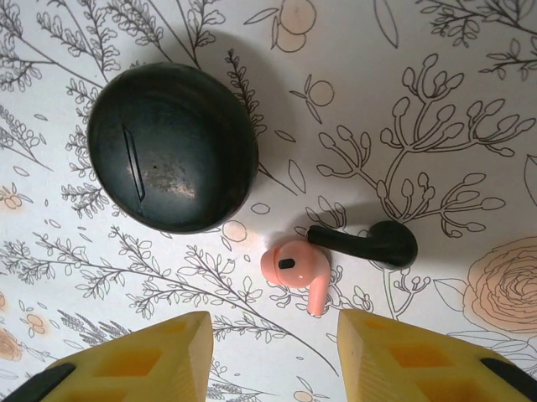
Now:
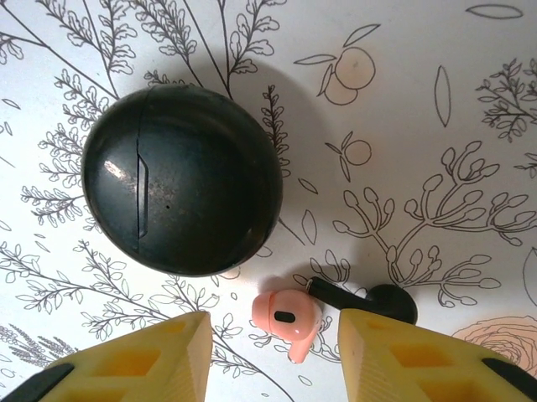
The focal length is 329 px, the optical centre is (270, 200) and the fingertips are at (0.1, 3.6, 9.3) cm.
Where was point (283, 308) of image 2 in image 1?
[285, 257]
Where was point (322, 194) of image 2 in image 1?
[300, 141]
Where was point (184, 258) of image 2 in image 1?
[180, 215]
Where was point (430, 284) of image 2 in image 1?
[430, 215]
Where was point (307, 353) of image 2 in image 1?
[326, 307]
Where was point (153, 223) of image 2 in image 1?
[148, 184]
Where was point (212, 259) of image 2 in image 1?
[204, 212]
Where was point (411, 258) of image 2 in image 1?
[402, 190]
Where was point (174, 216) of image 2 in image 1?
[162, 174]
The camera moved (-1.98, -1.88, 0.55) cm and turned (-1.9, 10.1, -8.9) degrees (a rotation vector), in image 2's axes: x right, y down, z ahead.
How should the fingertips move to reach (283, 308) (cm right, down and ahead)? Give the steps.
Same point in image 1: (285, 257)
Lens distortion: small
Without the rotation = (285, 257) rotated by (1.9, -10.1, 8.9) degrees = (219, 243)
Shift in y = 243 - 308 = -65 px
Pixels from centre = 243 - 200 = 43 px
Depth = (focal length * move down - pixels from centre * move ahead) / shift = (329 * (-1.88) - 43 * 0.55) / (-65) = (-618.52 - 23.65) / (-65) = -642.17 / (-65) = 9.9 cm
Right of the camera = (x - centre x) * depth / focal length = (283 - 270) * 9.9 / 329 = 0.4 cm
Down from the camera = (y - centre y) * depth / focal length = (308 - 200) * 9.9 / 329 = 3.2 cm
From the fingertips = (right, down, depth) - fingertips = (0.4, 3.2, 9.9) - (0.1, 3.6, 9.3) = (0.3, -0.4, 0.6) cm
Would closing now pinch that exact spot? maybe
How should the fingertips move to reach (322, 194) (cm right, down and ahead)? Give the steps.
Same point in image 1: (300, 141)
Lens distortion: small
Without the rotation = (300, 141) rotated by (1.9, -10.1, 8.9) degrees = (252, 131)
Shift in x = 252 - 322 = -70 px
Pixels from centre = 252 - 270 = -18 px
Depth = (focal length * move right - pixels from centre * move ahead) / shift = (329 * (-1.98) - (-18) * 0.55) / (-70) = (-651.42 - (-9.9)) / (-70) = -641.52 / (-70) = 9.2 cm
Right of the camera = (x - centre x) * depth / focal length = (322 - 270) * 9.2 / 329 = 1.5 cm
Down from the camera = (y - centre y) * depth / focal length = (194 - 200) * 9.2 / 329 = -0.2 cm
From the fingertips = (right, down, depth) - fingertips = (1.5, -0.2, 9.2) - (0.1, 3.6, 9.3) = (1.4, -3.8, -0.1) cm
Would closing now pinch that exact spot? no
